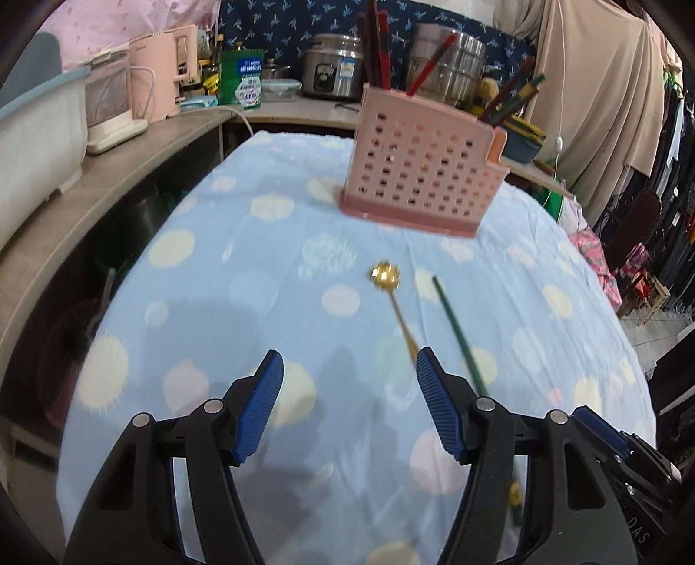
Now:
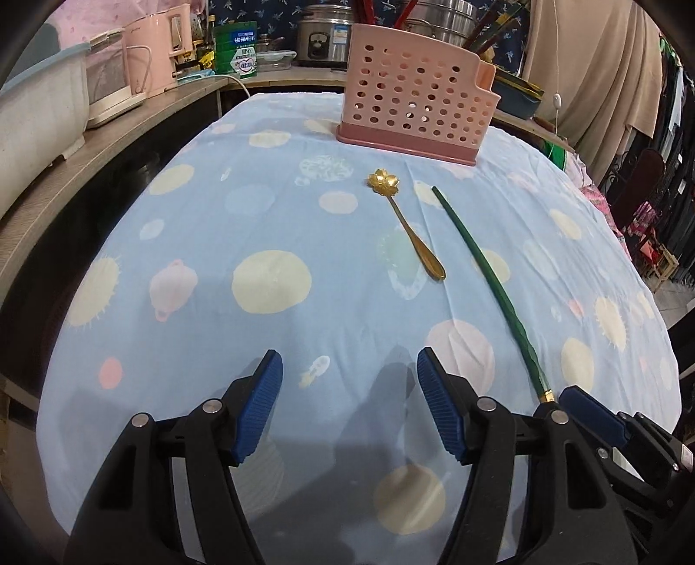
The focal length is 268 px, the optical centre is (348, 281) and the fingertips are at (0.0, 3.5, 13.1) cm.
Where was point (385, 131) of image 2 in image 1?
[390, 206]
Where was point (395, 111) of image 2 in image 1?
[401, 186]
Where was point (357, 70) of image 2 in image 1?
[366, 140]
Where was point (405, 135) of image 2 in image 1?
[409, 210]
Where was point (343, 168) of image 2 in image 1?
[346, 254]
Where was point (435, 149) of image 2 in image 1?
[438, 223]
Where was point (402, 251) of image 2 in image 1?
[399, 361]
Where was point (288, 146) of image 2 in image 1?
[291, 220]
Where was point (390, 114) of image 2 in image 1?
[396, 189]
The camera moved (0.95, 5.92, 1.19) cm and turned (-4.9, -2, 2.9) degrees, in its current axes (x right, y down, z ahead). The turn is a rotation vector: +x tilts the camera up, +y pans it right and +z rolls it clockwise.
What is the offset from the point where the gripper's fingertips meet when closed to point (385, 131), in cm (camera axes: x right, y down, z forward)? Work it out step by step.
Match in image 1: (390, 206)
Lens distortion: too large to triangulate
Depth by eye ~ 26.9 cm
Right of the camera ~ 4.3 cm
Down from the camera ~ -17.1 cm
Offset = (right, down, depth) - fingertips = (4.3, -17.1, 26.9) - (0.0, 3.5, 13.1) = (4.3, -20.6, 13.8) cm
Between the fingers? no
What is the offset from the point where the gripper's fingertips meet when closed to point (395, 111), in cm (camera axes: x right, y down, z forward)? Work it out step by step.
Match in image 1: (401, 186)
Lens distortion: too large to triangulate
Depth by eye ~ 25.2 cm
Right of the camera ~ 5.2 cm
Down from the camera ~ -19.0 cm
Offset = (right, down, depth) - fingertips = (5.2, -19.0, 25.2) - (0.0, 3.5, 13.1) = (5.2, -22.5, 12.1) cm
Between the fingers? no
